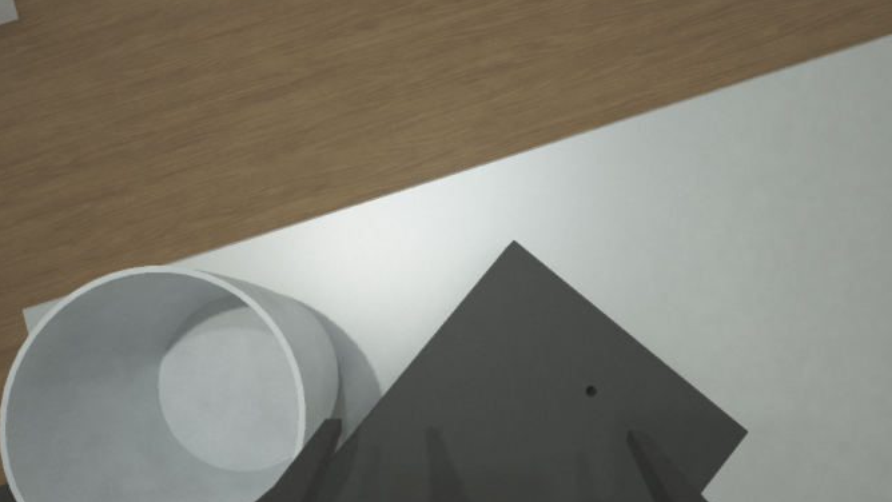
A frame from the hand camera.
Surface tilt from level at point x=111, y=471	83 degrees
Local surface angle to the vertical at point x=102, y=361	7 degrees
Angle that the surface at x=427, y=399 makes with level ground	0 degrees
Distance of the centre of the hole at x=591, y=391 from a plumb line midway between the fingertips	2.5 in
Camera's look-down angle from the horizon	83 degrees
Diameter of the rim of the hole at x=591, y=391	0.2 in
